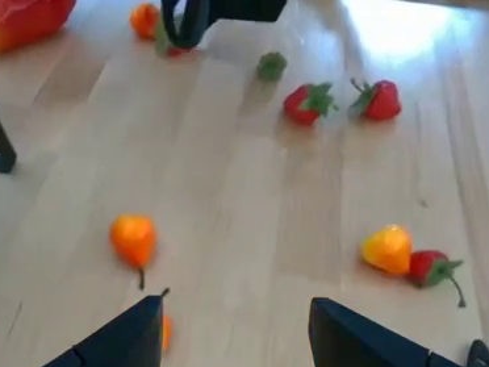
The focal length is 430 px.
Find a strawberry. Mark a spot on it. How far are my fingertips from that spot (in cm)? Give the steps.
Where the fingertips would meet: at (235, 315), depth ≈ 11.0 cm
Strawberry: at (377, 105), depth ≈ 37.2 cm
Ahead = object depth - fingertip depth = 37.2 - 11.0 = 26.2 cm
Right of the fingertips ≈ 15.0 cm
Down from the fingertips ≈ -13.8 cm
Straight-line distance = sqrt(ahead^2 + right^2 + down^2) = sqrt(26.2^2 + 15.0^2 + (-13.8)^2) = 33.2 cm
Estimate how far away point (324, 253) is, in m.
0.308
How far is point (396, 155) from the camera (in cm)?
36.3
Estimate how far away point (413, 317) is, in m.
0.282
